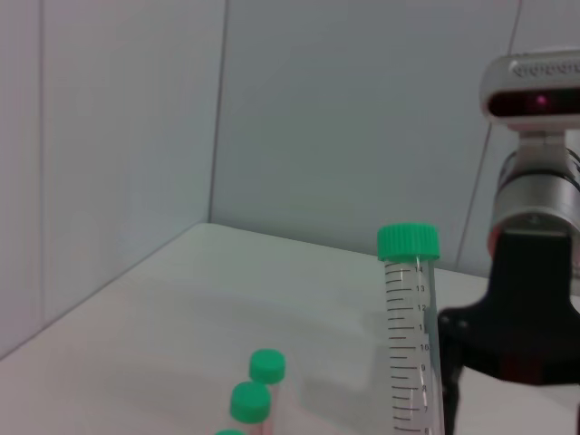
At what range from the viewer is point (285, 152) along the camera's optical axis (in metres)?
0.781

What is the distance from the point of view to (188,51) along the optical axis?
2.170 feet

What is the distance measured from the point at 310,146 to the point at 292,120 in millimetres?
44

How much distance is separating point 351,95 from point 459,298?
0.975 ft

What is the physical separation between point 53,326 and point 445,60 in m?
0.539

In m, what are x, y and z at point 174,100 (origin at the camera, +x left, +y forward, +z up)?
(0.130, 0.655, 0.142)

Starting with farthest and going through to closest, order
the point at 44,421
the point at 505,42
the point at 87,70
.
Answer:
the point at 505,42 > the point at 87,70 > the point at 44,421

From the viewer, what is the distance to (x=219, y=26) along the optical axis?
0.726m

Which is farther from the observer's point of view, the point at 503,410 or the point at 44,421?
the point at 503,410

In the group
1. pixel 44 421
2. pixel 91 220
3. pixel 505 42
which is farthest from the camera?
pixel 505 42

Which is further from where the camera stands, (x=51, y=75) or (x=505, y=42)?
(x=505, y=42)

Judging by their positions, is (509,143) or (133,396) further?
(509,143)

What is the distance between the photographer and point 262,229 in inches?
32.56

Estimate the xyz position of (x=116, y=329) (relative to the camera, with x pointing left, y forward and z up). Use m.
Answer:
(0.160, 0.531, -0.105)

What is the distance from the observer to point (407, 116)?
2.369ft

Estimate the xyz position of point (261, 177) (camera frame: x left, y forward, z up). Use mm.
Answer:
(33, 803, 62)

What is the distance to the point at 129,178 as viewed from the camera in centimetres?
60.1

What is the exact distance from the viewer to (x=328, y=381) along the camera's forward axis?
1.635 feet

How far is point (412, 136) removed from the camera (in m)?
0.728

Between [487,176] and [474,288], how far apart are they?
14.9 centimetres

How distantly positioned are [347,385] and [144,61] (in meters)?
0.380

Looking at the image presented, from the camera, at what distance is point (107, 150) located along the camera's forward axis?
549 mm

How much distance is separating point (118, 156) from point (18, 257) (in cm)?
15.2
